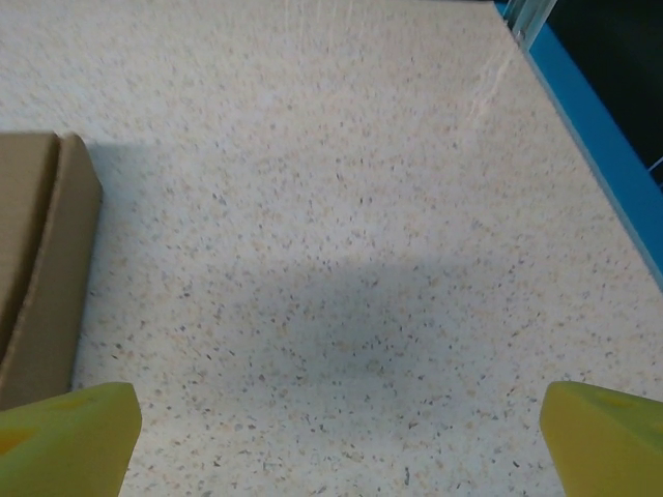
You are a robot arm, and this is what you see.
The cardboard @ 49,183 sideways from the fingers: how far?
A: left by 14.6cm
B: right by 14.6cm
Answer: A
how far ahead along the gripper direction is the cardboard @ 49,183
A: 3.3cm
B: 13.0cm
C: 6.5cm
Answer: B
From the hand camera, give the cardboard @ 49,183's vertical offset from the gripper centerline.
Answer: up by 1.3cm
